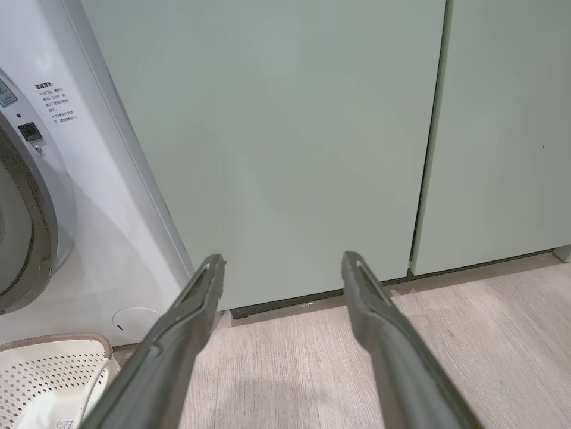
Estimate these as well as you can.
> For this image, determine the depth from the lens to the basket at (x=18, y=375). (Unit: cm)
Its depth is about 52.1 cm.
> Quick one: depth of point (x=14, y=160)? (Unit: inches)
The depth is 13.2 in.
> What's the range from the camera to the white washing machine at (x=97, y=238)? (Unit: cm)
Estimated at 44.7 cm.
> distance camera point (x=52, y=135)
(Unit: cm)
Depth: 35.2 cm.
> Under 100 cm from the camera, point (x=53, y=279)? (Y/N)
Y
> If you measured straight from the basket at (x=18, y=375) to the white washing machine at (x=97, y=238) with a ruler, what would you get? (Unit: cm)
About 35.6 cm, straight-line.
